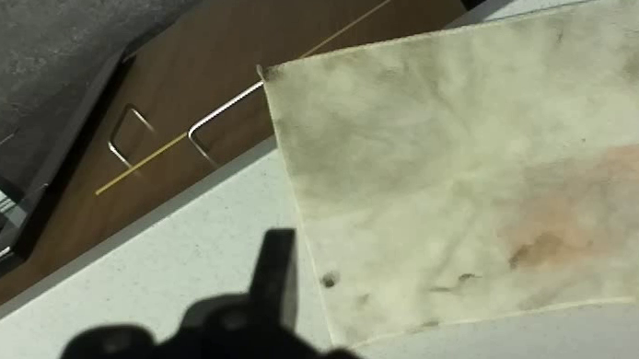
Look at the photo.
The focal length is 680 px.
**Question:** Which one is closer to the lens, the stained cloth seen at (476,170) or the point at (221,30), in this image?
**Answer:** the stained cloth seen at (476,170)

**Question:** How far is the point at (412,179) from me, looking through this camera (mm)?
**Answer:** 545 mm

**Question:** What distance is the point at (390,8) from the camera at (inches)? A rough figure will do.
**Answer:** 26 in

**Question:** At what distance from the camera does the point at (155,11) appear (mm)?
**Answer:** 1394 mm

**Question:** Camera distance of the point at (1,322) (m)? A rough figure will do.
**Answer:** 0.63 m

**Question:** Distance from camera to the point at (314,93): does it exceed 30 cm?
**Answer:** yes

